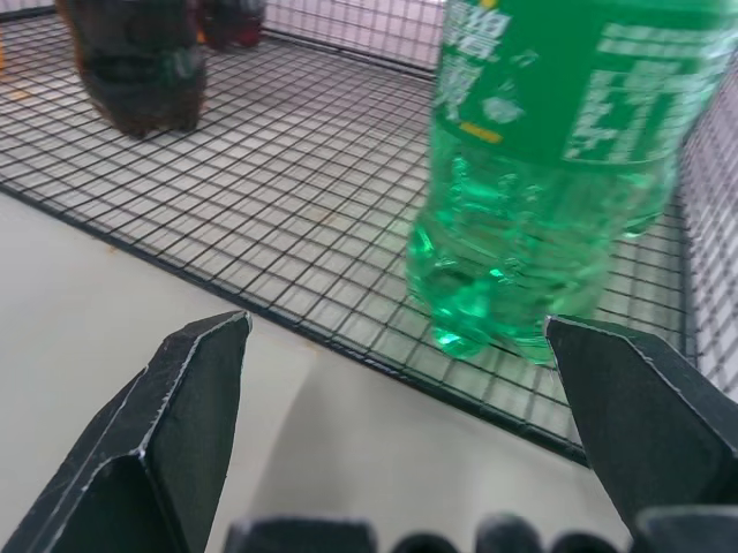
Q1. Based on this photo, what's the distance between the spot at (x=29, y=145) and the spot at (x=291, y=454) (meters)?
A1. I get 0.224 m.

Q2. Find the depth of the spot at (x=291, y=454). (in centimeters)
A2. 12.8 cm, roughly.

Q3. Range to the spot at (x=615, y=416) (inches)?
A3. It's 3.0 in away.

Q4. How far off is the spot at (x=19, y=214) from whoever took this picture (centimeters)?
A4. That's 19.3 cm.

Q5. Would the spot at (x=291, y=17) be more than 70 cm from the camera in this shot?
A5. no

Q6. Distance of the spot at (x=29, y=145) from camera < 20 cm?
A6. no

